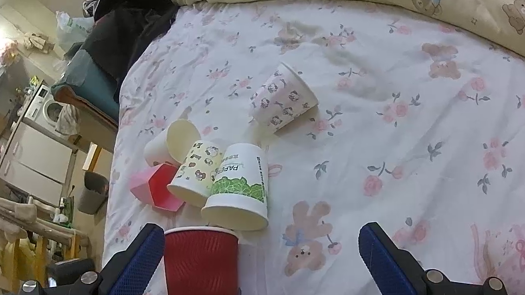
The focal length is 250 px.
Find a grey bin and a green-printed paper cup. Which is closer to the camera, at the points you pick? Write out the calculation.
Grey bin: at (94, 193), depth ≈ 130.6 cm
Green-printed paper cup: at (236, 203), depth ≈ 22.7 cm
Compare the depths: 22.7 < 130.6
Answer: green-printed paper cup
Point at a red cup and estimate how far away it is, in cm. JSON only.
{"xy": [201, 256], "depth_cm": 21.7}
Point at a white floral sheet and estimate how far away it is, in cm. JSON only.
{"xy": [435, 135], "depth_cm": 20.7}
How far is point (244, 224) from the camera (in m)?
0.26
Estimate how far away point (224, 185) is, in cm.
24.5
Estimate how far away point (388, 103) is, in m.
0.25
